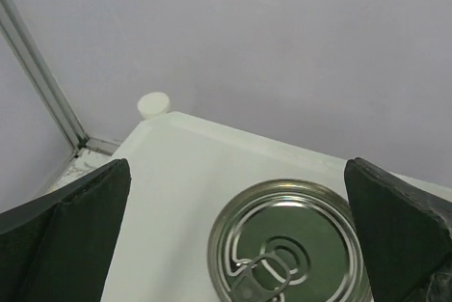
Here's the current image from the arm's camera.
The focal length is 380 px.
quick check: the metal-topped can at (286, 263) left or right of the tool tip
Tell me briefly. Hmm, right.
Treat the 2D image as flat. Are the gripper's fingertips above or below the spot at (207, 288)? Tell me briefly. The gripper's fingertips appear above the spot at (207, 288) in the 2D image.
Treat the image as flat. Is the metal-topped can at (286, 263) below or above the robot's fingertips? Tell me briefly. The metal-topped can at (286, 263) appears below the robot's fingertips in the image.
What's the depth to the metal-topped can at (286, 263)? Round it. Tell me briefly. 19 centimetres from the camera.
